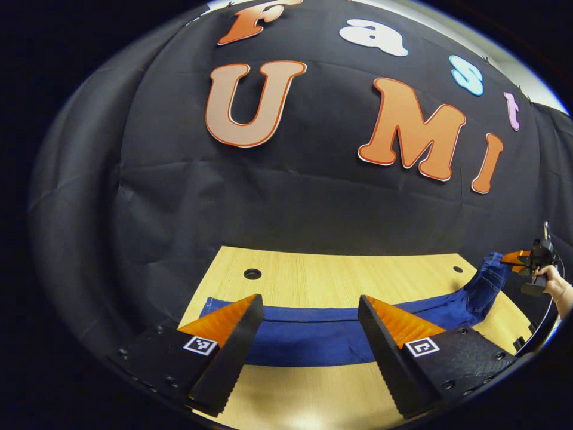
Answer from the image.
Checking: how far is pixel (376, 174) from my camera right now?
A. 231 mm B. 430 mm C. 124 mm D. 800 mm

A

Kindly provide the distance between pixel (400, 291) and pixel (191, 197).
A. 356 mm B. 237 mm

A

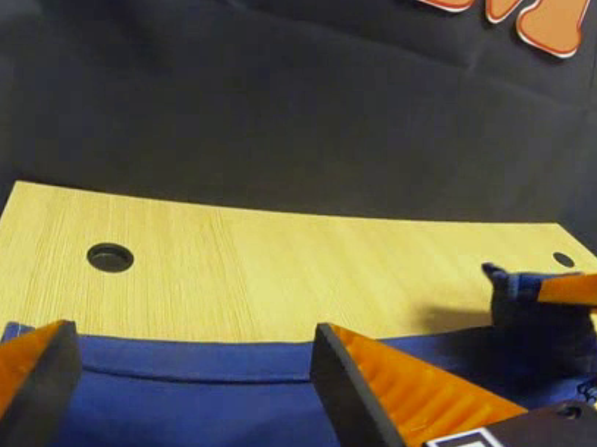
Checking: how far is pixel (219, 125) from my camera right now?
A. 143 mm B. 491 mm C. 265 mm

C

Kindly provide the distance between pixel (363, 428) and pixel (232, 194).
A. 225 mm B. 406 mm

A

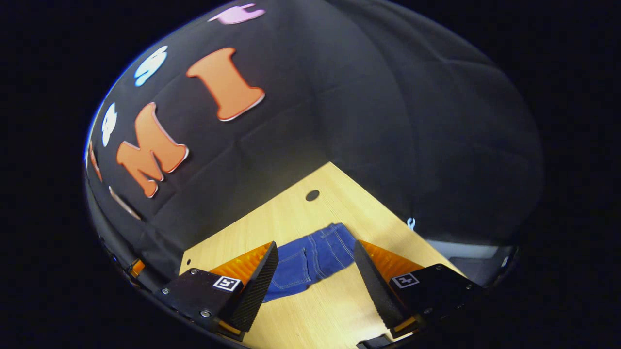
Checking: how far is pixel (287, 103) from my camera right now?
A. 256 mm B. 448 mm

B

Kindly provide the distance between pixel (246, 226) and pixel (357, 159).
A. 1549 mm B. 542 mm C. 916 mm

B

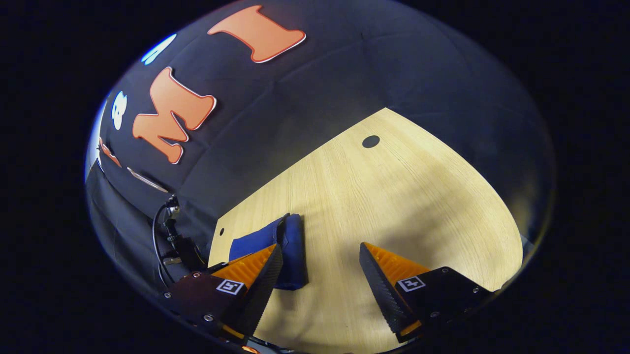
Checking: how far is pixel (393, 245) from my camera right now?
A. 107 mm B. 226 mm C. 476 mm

B

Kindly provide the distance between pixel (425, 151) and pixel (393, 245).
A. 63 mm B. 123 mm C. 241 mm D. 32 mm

C

